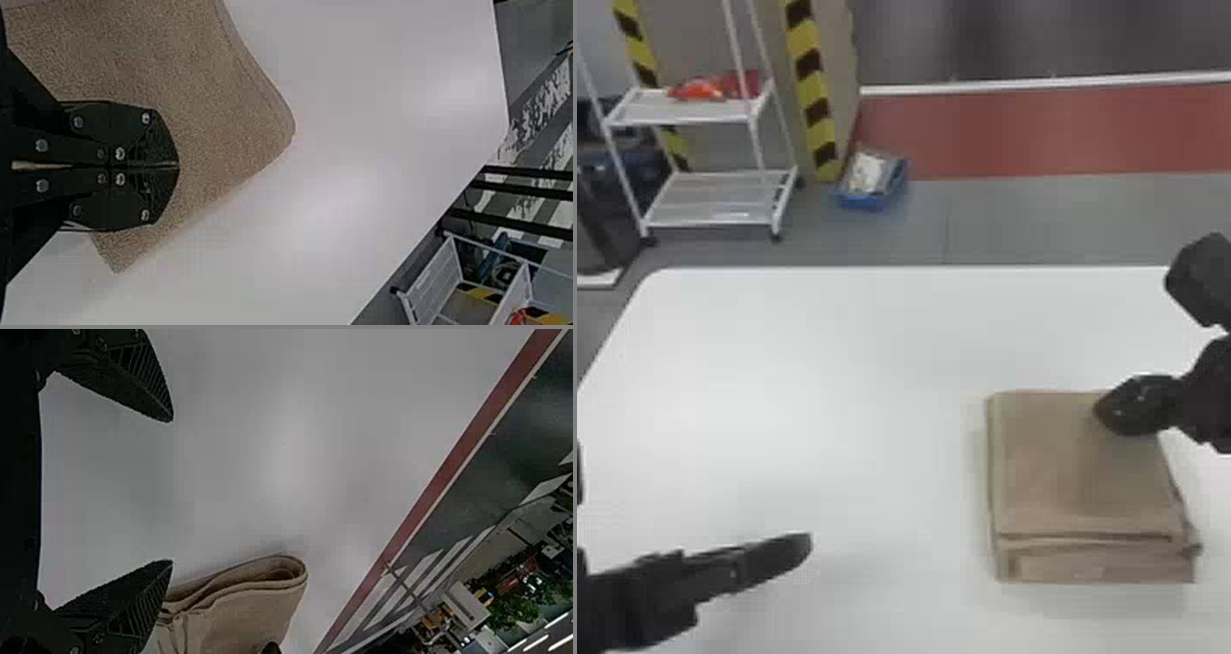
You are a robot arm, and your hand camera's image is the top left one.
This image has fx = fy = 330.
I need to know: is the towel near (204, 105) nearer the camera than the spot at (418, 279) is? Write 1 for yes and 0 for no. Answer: 1
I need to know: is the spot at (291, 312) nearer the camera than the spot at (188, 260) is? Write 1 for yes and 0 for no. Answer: 0
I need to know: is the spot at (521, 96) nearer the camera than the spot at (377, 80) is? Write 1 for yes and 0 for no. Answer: 0
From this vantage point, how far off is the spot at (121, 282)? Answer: Around 25.5 centimetres
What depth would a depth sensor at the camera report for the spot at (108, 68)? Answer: Around 23.0 centimetres
